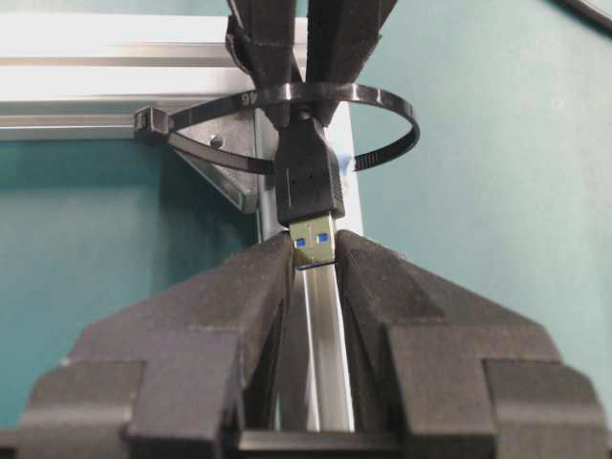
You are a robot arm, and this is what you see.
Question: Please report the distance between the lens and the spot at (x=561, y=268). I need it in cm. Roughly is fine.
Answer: approx. 22 centimetres

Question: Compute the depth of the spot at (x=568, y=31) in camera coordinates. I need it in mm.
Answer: approx. 254 millimetres

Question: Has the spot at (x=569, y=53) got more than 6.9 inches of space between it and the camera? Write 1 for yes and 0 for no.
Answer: 1

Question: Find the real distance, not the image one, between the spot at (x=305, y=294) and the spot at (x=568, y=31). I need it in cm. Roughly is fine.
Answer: approx. 18 centimetres

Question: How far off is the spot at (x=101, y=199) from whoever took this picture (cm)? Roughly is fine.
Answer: approx. 20 centimetres

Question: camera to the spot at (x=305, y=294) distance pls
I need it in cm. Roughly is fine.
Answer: approx. 16 centimetres

